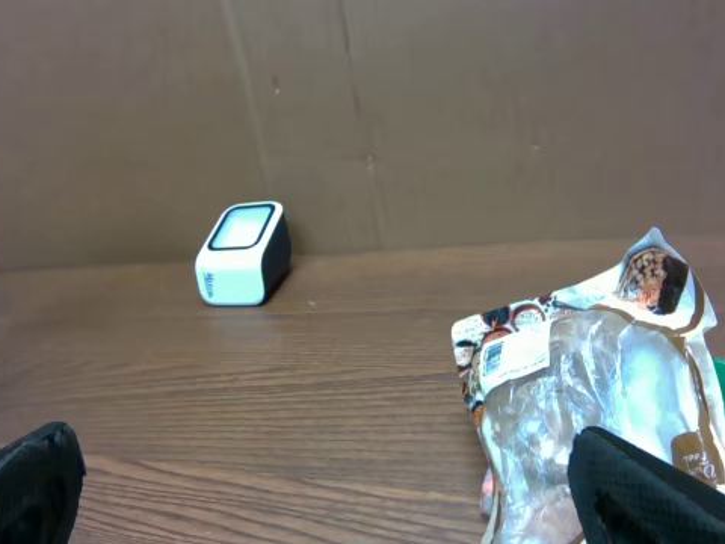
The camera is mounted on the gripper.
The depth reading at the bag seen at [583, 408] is 233 millimeters.
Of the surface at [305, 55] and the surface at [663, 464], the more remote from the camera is the surface at [305, 55].
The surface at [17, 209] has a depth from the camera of 804 millimeters.
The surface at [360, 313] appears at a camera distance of 509 millimeters.
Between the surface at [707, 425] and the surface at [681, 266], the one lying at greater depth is the surface at [681, 266].
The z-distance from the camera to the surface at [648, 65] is 487 millimeters.
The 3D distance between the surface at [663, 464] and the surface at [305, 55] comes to 574 millimeters.
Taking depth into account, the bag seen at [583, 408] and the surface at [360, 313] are 296 millimeters apart.
